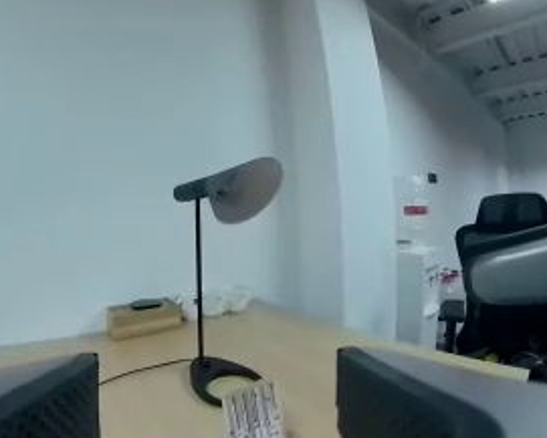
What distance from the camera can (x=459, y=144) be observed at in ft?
10.65

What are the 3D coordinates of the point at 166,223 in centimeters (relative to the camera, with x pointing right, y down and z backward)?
(-37.9, 1.7, -104.1)

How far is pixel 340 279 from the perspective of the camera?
1.35 meters

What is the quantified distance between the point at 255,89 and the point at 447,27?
2.51 metres

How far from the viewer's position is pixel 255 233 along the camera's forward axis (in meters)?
1.32

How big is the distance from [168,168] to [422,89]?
260.2cm

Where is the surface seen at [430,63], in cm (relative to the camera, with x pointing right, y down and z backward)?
(159.8, -148.6, -272.0)

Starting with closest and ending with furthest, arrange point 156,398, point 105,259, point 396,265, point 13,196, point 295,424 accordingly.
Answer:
point 295,424
point 156,398
point 13,196
point 105,259
point 396,265

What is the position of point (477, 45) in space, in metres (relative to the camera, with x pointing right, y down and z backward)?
(2.456, -1.945, -3.032)

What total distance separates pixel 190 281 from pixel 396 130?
1.91 metres

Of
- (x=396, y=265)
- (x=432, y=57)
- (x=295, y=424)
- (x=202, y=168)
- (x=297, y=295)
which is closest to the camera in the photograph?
(x=295, y=424)

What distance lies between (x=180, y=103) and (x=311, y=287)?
1.00 m

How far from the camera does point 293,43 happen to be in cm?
141.3

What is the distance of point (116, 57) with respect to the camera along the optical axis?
891 millimetres

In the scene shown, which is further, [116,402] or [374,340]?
[374,340]

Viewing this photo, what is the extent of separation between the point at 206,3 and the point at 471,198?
3.59 meters

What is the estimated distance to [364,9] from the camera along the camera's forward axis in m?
1.59

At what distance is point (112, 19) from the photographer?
869mm

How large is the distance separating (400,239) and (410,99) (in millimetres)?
1318

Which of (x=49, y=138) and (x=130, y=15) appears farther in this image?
(x=130, y=15)

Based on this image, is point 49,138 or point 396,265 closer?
point 49,138

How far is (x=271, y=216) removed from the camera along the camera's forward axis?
1.38m

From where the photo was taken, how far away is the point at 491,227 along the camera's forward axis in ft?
4.15
